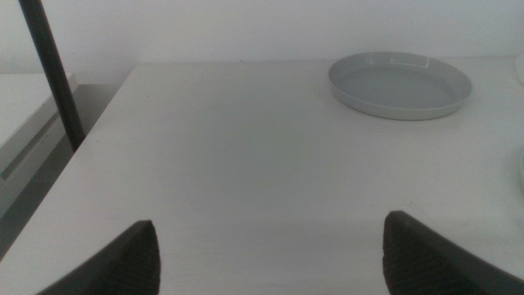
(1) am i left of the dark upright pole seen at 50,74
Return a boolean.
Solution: false
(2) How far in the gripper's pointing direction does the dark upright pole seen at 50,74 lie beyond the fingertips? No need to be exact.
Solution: About 30 cm along the axis.
